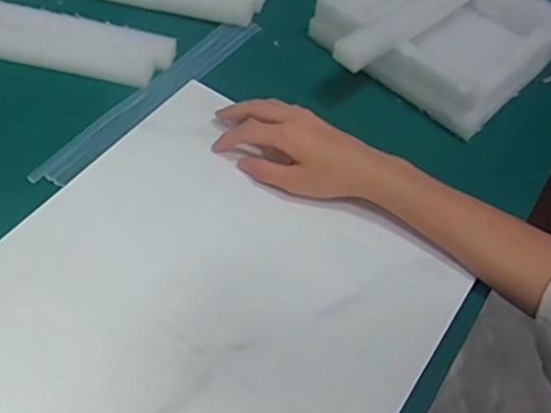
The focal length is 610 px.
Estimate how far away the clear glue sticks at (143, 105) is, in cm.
55.0
